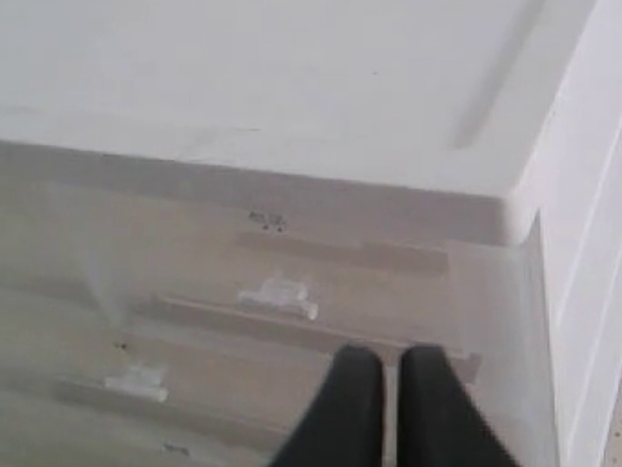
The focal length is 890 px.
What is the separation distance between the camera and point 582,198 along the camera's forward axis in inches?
12.40

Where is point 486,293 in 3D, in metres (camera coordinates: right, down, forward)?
(0.052, 0.018, 0.265)

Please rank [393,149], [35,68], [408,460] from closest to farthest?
[408,460] → [393,149] → [35,68]

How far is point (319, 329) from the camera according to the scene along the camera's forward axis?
325 mm

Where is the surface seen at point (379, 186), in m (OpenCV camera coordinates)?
(0.019, -0.013, 0.254)

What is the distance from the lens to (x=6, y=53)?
0.369 meters

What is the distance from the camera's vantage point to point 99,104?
1.054ft

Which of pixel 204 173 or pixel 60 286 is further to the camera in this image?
pixel 60 286

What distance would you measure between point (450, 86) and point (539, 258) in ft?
0.211

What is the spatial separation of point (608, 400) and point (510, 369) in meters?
0.166

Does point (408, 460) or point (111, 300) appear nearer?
point (408, 460)

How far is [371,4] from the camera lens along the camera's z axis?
0.342m

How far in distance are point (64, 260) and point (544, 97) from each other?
0.197 m

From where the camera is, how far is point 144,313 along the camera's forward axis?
36.3cm

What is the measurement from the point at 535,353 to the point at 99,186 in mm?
151

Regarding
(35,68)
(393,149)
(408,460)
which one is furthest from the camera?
(35,68)

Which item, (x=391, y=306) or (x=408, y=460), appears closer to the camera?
(x=408, y=460)

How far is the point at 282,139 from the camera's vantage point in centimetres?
28.3

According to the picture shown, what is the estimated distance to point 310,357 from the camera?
1.107 feet

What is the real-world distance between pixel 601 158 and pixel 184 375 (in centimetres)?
19.1

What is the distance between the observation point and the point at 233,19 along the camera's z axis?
0.357m

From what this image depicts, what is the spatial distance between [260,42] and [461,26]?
76 millimetres

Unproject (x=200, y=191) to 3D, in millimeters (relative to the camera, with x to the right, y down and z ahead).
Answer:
(-34, -13, 286)
